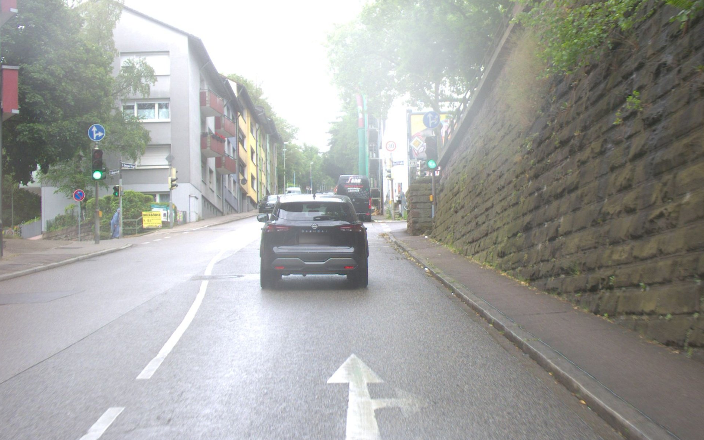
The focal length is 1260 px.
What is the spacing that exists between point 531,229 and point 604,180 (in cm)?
558

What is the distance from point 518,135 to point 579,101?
21.6ft

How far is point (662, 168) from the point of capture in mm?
12974

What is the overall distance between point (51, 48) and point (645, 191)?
41331mm

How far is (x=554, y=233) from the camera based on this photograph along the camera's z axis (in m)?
19.2

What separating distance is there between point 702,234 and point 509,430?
3728 millimetres

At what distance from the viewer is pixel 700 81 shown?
39.2 ft

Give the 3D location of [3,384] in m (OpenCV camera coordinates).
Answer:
(-3.00, 1.40, 10.88)

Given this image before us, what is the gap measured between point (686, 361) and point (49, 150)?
40842mm

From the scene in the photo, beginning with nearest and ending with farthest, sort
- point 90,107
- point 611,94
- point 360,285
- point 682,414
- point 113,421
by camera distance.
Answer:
point 682,414 → point 113,421 → point 611,94 → point 360,285 → point 90,107

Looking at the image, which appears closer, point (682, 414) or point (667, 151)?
point (682, 414)

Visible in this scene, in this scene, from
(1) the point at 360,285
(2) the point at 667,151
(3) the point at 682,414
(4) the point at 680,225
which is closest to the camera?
(3) the point at 682,414

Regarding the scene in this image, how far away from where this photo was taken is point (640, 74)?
1472 centimetres

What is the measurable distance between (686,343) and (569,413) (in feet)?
7.32

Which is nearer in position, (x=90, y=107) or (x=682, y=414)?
(x=682, y=414)

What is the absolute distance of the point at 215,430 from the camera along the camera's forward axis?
857cm

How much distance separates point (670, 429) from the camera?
316 inches

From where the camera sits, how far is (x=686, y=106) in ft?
41.5

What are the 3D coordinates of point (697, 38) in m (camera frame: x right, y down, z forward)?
(3.41, -1.78, 12.48)

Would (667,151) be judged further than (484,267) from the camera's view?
No

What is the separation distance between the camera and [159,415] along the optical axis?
361 inches

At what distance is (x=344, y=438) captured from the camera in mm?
8357

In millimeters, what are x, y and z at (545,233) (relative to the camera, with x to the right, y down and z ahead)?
(3069, 215, 20089)
